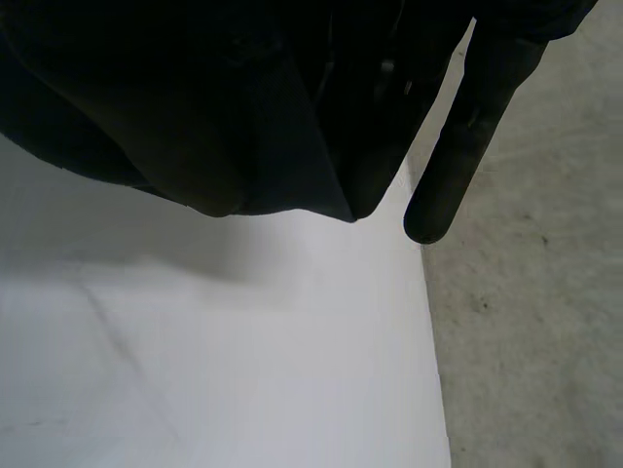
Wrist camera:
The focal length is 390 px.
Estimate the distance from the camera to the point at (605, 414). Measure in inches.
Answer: Approximately 17.6in.
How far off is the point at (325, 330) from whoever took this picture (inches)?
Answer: Approximately 10.8in.
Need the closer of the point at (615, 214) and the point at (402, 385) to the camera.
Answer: The point at (402, 385).
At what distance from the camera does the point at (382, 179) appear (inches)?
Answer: Approximately 5.5in.
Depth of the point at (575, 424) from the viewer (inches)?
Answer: Approximately 18.1in.
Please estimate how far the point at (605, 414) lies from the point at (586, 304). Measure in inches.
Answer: Approximately 5.0in.
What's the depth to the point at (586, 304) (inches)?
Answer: Approximately 18.5in.
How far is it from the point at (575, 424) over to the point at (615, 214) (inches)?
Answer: Approximately 10.2in.
